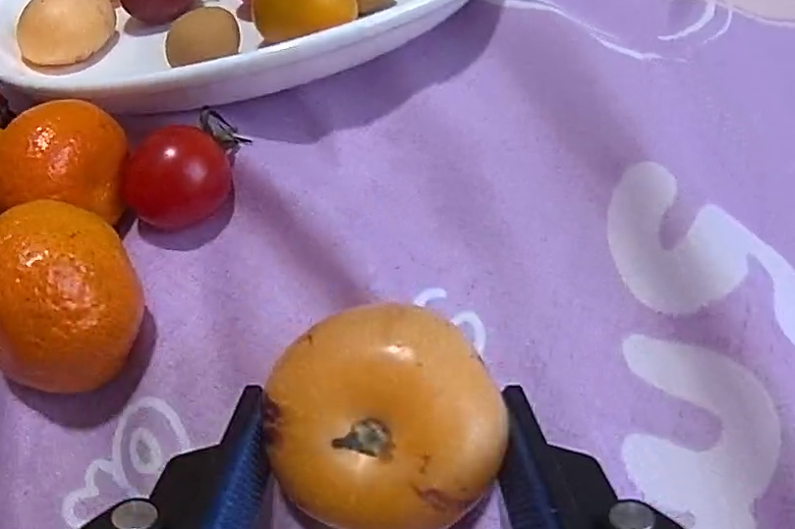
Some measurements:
For the red tomato at pixel column 180, row 172, the width is 3.1 centimeters.
Looking through the camera, the red tomato at pixel column 180, row 172 is about 16.1 centimeters away.
